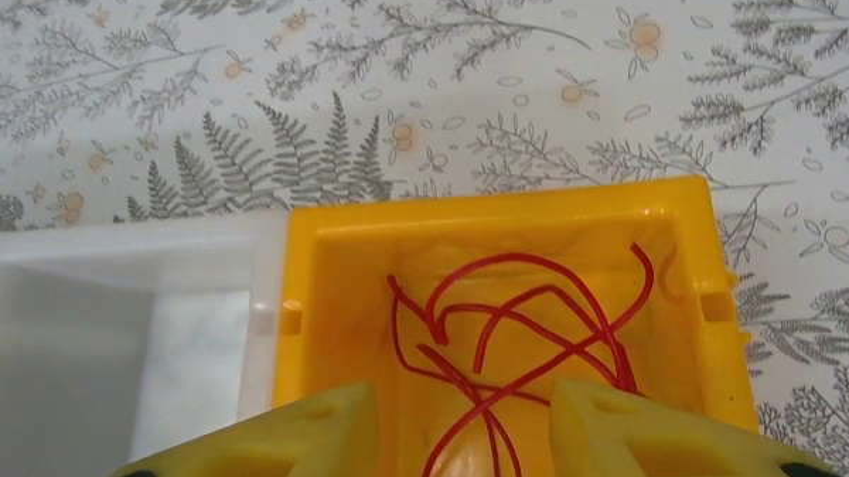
In a per-half count of items, which half's total, left or right, does the orange bin at pixel (684, 344) not add to?
=> Left.
If you cut the photo in half but wanted to keep the part of the orange bin at pixel (684, 344), which half would you keep, right or left?
=> Right.
